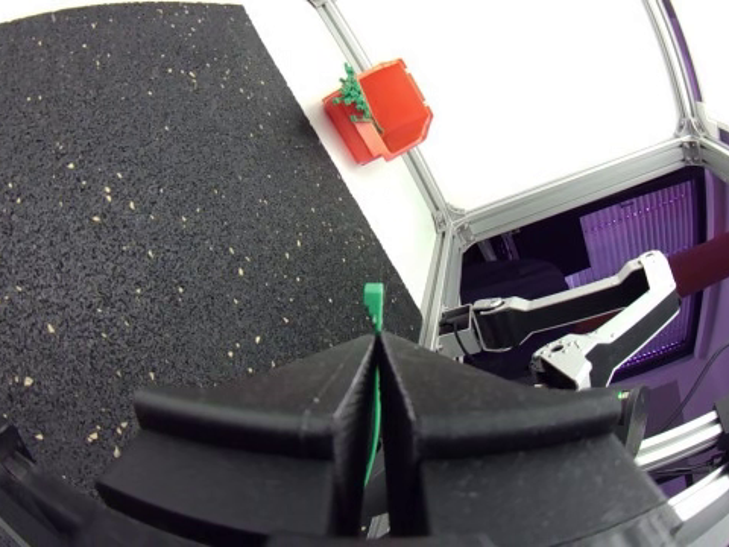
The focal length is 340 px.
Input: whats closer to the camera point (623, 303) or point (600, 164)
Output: Point (623, 303).
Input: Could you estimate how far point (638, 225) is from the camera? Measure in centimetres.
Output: 218.8 cm.
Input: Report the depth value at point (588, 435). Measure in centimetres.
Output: 3.7 cm.
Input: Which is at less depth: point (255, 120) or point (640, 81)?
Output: Point (255, 120).
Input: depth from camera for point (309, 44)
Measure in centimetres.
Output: 53.6 cm.
